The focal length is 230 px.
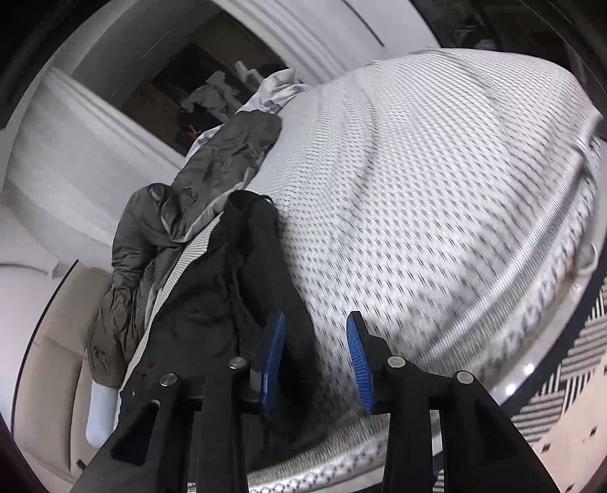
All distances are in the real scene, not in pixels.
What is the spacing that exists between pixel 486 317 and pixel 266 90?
5.669 feet

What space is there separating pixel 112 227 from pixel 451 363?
2526 millimetres

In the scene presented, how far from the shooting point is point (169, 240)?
82.6 centimetres

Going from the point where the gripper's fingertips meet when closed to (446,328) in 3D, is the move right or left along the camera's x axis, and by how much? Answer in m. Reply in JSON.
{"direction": "right", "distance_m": 0.085}

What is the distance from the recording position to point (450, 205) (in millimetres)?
164

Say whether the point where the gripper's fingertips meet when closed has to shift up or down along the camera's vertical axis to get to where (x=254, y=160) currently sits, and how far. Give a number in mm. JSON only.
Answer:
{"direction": "up", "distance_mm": 331}

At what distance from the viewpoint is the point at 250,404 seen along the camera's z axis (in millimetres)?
64

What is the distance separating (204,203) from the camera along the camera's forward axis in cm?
74.2

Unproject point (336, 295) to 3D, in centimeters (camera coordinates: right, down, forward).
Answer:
(2.4, 3.5, 20.0)

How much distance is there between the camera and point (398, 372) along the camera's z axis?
0.070 meters

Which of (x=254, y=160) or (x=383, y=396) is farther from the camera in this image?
(x=254, y=160)

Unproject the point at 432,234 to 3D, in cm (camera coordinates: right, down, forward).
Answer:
(9.7, -1.7, 16.4)

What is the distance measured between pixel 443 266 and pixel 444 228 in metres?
0.034

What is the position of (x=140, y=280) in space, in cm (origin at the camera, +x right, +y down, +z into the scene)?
(-79.2, 11.4, 88.5)

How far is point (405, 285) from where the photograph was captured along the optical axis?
160 millimetres

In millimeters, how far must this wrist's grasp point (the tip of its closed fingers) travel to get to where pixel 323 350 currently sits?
63

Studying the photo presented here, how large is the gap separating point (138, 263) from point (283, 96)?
4.009 feet

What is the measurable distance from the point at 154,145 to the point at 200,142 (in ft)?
2.727

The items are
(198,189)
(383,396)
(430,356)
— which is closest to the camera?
(383,396)

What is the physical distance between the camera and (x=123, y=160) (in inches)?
58.54

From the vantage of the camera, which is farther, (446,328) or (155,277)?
(155,277)

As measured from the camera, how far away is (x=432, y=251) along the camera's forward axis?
0.157m

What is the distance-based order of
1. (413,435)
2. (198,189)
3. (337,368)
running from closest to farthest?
(413,435), (337,368), (198,189)

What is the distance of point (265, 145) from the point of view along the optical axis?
718mm

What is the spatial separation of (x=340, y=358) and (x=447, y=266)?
103 millimetres

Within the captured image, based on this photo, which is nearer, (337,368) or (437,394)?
(437,394)

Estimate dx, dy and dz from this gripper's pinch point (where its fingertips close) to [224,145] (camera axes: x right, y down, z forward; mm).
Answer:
(-389, -547, 805)
